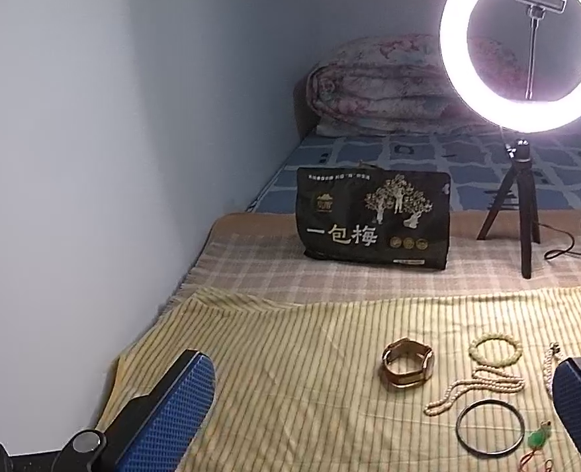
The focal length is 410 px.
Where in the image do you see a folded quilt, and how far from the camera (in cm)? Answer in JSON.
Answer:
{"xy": [378, 88], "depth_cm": 122.1}

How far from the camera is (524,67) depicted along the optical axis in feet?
3.574

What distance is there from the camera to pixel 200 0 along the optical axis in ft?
2.148

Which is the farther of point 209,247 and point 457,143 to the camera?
point 457,143

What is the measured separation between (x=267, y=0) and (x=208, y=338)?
885 millimetres

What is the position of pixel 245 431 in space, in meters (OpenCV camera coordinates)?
(-0.054, 0.199, 0.388)

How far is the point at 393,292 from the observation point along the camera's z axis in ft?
1.828

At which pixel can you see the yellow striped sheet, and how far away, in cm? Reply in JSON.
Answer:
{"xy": [279, 458], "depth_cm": 35.7}

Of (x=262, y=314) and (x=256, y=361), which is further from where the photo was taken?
(x=262, y=314)

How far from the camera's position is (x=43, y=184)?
38.0 centimetres

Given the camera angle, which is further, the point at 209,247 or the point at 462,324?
the point at 209,247

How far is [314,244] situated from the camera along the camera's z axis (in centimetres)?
64.9

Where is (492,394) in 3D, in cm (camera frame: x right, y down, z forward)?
(20.8, 17.1, 37.1)

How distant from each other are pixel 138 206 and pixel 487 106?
1.644 feet

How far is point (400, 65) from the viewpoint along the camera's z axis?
3.827 feet

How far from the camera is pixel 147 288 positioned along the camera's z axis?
0.571 meters

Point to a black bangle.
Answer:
[490,428]

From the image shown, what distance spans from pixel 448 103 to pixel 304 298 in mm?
945

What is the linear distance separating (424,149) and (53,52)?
101.6 centimetres

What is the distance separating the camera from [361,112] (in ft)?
4.155

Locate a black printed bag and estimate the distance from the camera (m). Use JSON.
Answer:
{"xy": [374, 223], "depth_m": 0.600}

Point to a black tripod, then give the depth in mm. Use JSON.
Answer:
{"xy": [525, 203], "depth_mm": 530}

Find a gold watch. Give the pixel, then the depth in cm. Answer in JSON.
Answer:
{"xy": [405, 365], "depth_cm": 43.7}
